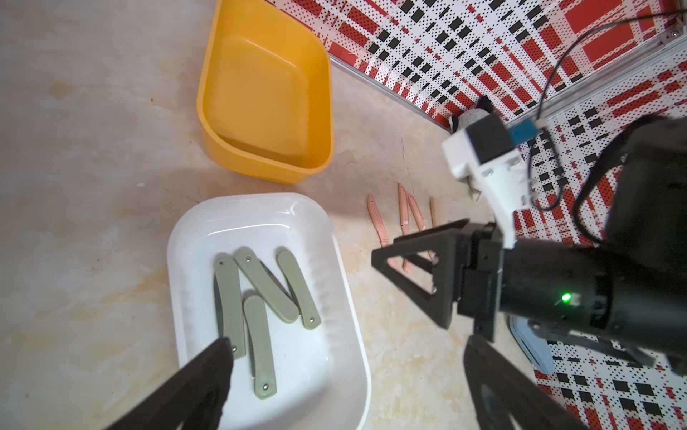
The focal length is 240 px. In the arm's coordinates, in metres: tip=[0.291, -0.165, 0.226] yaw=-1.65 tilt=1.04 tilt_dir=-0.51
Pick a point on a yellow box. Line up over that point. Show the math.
Yellow box: pixel (263, 105)
Going straight down, the gripper lands at: (230, 338)
Offset right in the picture ≈ -0.012 m (as if seen from straight overhead; perspective puts the point's pixel right of the landing spot)
Offset up in the picture ≈ 0.297 m
Picture right, in the arm's axes = (cos(yaw), sin(yaw)) = (cos(-1.65), sin(-1.65)) = (-0.079, -0.997)
Picture up, in the arm's axes = (-sin(yaw), cos(yaw)) = (0.997, -0.079)
Move = offset right * picture right + offset up * picture up = -0.012 * (-0.079, -0.997) + 0.297 * (0.997, -0.079) = (0.297, -0.011) m
Goal = tip + move = (0.291, -0.165) + (0.297, -0.011) = (0.588, -0.176) m
Length of the move = sqrt(0.297^2 + (-0.011)^2) = 0.297 m
Lined up before the move (within 0.02 m)? 0.297 >= 0.02, so no
